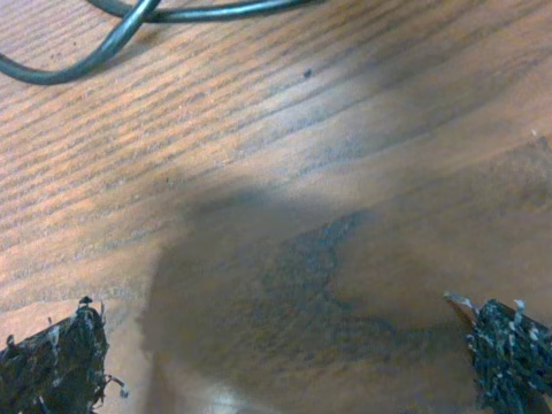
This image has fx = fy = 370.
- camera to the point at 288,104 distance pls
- 11.1 cm.
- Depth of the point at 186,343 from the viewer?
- 10.5 cm.
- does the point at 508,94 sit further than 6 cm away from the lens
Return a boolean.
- True
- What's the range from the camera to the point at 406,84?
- 10.5 cm.
